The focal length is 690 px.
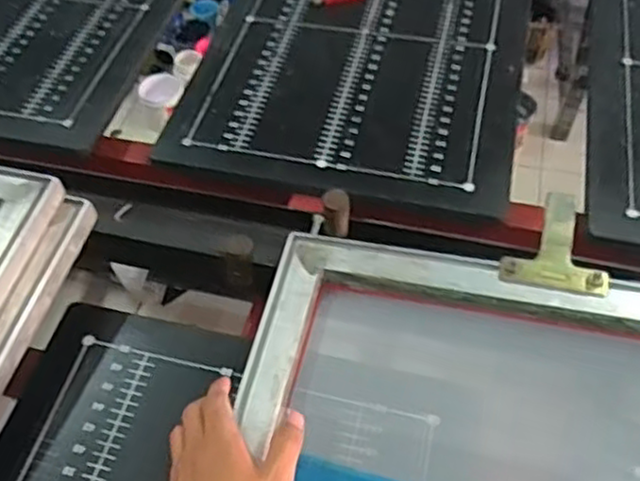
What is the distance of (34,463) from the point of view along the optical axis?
55.5 centimetres

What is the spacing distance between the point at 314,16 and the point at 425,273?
475 mm

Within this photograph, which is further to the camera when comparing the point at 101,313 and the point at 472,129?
the point at 472,129

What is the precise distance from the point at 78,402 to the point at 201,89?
410mm

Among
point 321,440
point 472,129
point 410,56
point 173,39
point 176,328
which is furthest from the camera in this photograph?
point 173,39

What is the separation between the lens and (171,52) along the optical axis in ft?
6.17

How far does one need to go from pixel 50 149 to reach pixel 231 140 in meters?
0.21

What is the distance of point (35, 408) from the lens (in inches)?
23.00

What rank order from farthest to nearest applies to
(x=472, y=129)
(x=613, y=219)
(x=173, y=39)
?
1. (x=173, y=39)
2. (x=472, y=129)
3. (x=613, y=219)

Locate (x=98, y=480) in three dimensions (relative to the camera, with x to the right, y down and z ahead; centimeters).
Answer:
(-18.3, 19.8, 55.0)

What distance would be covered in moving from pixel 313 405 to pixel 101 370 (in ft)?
0.65

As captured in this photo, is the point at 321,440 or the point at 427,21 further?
the point at 427,21

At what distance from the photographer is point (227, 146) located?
781 mm

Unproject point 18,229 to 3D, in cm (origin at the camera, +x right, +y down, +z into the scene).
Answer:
(-25.8, -1.0, 57.1)

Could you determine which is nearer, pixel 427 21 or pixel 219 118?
pixel 219 118

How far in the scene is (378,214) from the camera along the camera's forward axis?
0.72 meters

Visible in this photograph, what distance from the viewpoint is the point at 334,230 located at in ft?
2.21

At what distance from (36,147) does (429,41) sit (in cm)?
50.1

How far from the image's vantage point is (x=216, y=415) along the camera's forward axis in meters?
0.49

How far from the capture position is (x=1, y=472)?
55.2 cm

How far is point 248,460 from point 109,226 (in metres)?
0.34

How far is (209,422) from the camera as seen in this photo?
19.14 inches

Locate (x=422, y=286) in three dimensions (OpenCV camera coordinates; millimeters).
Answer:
(84, 39, 590)
